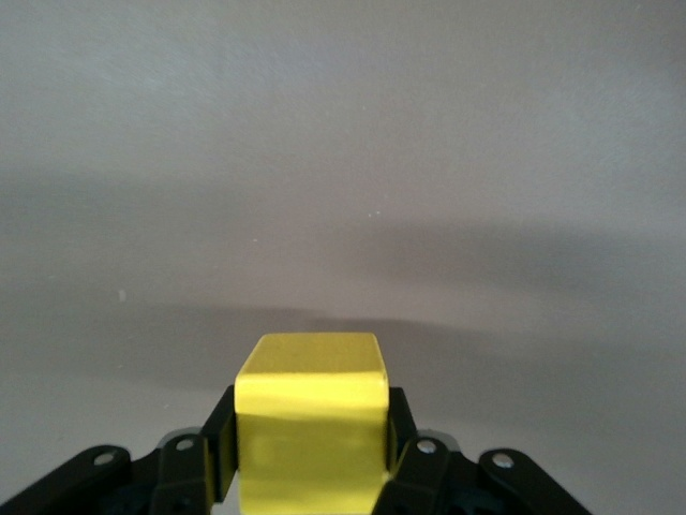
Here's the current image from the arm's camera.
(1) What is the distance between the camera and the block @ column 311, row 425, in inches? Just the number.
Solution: 5.2
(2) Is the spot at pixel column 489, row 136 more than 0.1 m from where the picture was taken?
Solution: yep
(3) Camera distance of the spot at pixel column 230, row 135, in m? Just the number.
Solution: 0.208
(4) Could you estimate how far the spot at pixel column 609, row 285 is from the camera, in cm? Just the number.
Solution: 21.8
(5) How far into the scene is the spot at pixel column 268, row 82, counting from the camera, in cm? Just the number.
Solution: 20.2
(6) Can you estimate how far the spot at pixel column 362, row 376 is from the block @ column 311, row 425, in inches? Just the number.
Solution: 0.9
